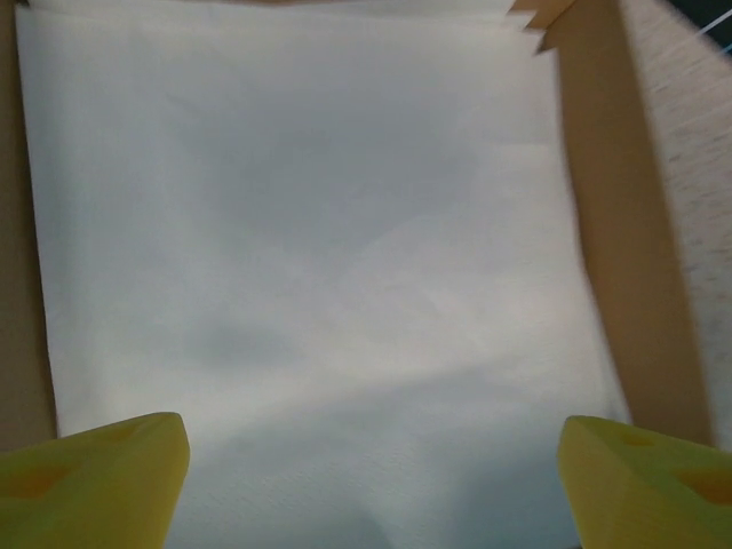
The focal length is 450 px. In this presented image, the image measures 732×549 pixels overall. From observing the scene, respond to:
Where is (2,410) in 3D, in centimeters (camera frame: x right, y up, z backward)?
(-9.5, -3.6, -11.6)

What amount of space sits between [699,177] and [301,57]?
0.740 ft

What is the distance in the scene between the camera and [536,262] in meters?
0.189

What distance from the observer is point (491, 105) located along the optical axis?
18.8cm

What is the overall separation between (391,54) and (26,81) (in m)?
0.127

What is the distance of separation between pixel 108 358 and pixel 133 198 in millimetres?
53

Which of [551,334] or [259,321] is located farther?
[551,334]

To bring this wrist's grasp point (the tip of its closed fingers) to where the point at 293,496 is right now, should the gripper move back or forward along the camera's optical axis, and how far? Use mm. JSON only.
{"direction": "forward", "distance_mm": 60}

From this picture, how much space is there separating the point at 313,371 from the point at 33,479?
97 mm

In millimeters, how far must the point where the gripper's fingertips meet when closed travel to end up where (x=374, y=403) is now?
74

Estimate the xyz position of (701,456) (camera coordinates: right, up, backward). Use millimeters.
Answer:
(53, -29, -70)

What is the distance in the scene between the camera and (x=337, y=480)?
15.8 cm

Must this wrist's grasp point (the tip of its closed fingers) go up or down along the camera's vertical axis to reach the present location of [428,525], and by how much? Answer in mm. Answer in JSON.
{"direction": "down", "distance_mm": 57}

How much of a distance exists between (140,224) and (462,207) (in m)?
0.120

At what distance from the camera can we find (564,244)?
0.194 metres

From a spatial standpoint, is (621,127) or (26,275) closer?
(26,275)

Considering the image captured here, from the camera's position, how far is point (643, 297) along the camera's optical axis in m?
0.173

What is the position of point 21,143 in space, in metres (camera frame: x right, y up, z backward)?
(-0.107, 0.040, -0.136)

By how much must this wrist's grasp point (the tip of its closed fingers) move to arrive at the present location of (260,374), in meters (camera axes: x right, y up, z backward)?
(-0.038, -0.001, -0.062)

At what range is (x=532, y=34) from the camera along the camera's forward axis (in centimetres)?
19.7

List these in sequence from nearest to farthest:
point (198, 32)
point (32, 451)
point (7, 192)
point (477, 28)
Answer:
1. point (32, 451)
2. point (7, 192)
3. point (198, 32)
4. point (477, 28)

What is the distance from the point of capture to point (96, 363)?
14.0 centimetres

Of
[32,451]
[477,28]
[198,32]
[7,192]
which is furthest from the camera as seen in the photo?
[477,28]

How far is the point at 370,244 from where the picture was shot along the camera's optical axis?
17.0 centimetres

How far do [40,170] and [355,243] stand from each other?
10.5 cm

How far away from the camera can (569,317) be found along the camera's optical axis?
0.191 metres

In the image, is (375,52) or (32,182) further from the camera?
(375,52)
